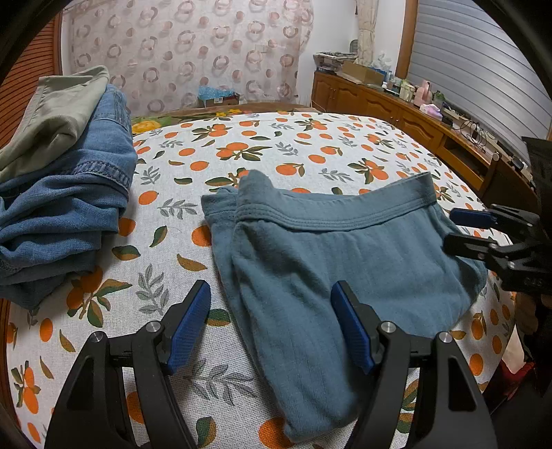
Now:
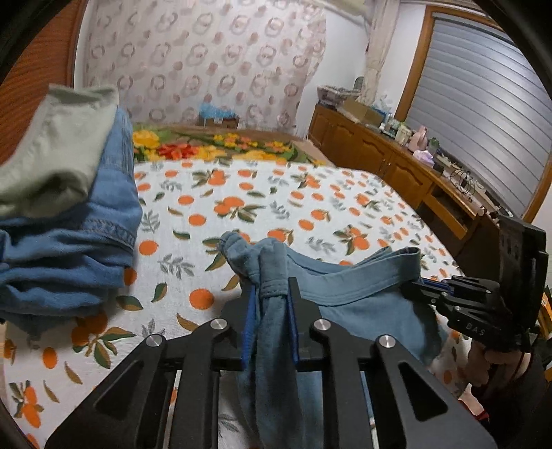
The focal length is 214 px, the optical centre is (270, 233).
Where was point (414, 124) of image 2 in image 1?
[416, 79]
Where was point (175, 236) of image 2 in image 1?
[176, 182]
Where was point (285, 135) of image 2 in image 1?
[288, 105]
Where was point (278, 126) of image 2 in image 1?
[280, 98]
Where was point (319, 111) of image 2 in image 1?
[319, 78]
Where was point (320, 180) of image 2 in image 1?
[326, 124]
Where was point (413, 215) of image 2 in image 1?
[428, 154]
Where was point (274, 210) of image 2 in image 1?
[281, 148]
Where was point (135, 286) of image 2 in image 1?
[133, 235]
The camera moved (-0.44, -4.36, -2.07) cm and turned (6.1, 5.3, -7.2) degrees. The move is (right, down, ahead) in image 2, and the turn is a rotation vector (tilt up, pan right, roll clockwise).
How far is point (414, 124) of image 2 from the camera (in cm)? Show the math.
Same point in image 1: (416, 79)
Lens distortion: too large to triangulate
Estimated depth ≈ 138.7 cm
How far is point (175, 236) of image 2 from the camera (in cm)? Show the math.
Same point in image 1: (176, 182)
Lens distortion: too large to triangulate
Estimated depth ≈ 20.3 cm
